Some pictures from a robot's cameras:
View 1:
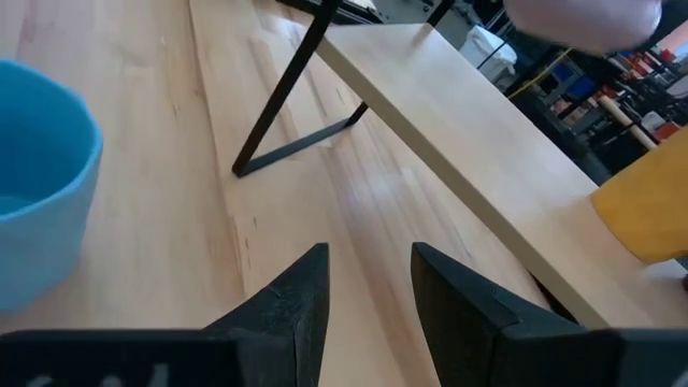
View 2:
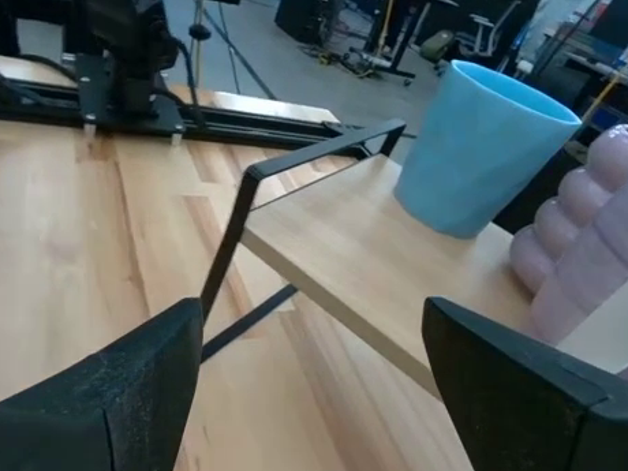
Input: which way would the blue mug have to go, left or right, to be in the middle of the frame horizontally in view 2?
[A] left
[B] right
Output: [A]
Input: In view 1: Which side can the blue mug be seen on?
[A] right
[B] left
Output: [B]
